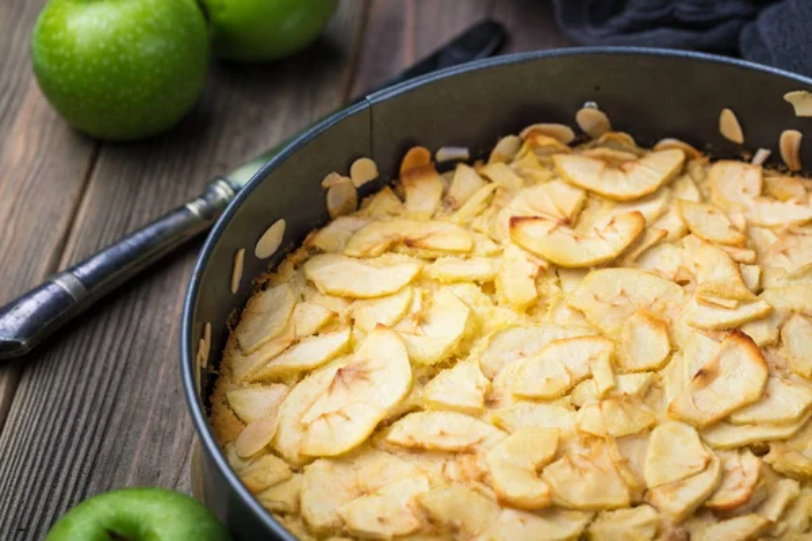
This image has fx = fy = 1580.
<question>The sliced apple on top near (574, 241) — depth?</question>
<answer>61.0 centimetres</answer>
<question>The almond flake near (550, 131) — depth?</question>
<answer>66.3 centimetres</answer>
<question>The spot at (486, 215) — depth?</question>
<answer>63.1 centimetres</answer>
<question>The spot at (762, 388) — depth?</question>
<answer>55.8 centimetres</answer>
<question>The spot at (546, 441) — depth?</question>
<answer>54.4 centimetres</answer>
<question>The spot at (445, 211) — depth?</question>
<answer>63.8 centimetres</answer>
